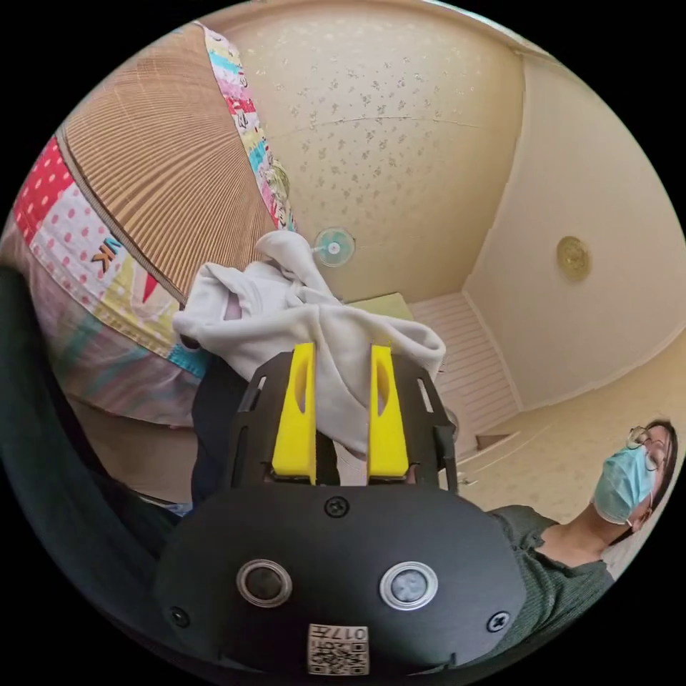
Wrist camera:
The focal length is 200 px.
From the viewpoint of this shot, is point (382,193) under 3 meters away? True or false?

true

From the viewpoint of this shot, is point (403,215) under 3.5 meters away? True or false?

true

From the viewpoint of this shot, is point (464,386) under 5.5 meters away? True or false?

true

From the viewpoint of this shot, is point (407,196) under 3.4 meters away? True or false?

true

